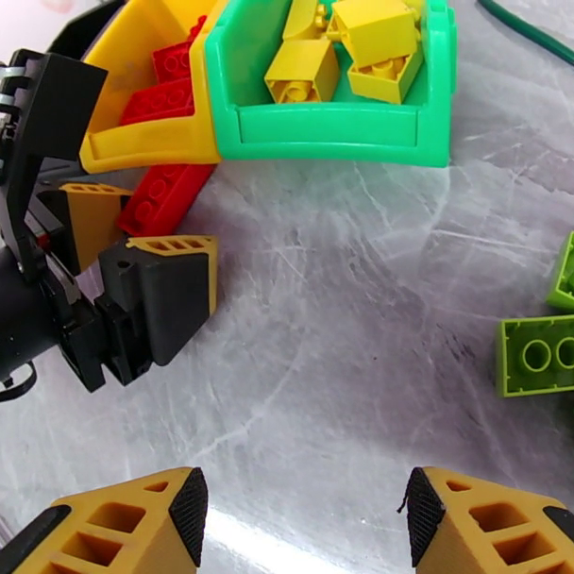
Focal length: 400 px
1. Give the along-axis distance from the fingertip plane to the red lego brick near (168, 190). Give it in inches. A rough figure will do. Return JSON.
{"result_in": 7}
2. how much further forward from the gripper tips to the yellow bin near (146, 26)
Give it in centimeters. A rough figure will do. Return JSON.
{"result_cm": 27}
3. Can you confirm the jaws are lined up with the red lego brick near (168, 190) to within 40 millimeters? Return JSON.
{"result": false}
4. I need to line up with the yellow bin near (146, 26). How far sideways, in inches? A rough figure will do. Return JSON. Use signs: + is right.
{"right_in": -5}
